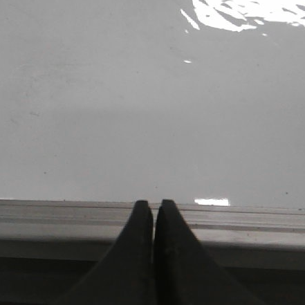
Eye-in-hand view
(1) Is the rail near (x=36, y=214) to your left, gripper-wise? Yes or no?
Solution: Yes.
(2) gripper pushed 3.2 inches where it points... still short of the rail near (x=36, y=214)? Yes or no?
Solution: No.
